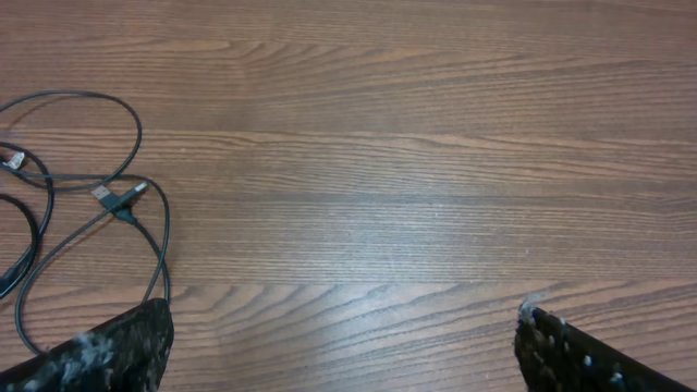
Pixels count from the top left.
<question>How far in front of the end effector tip, along its axis, is the plug at pixel (114, 201)?</question>
<answer>around 0.226 metres</answer>
<question>Looking down from my wrist, is the plug at pixel (114, 201) off to my left?</question>
<answer>yes</answer>
